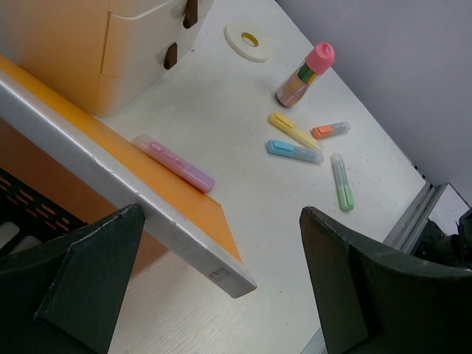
Operator: If a right-to-left scan line sweeps across the photo, does it pass the gripper before or after the pink-capped tube?
Robot: after
Operator: Do you agree or disagree: the gripper isn't to the right of the pink-capped tube in the wrist camera image.
Robot: agree
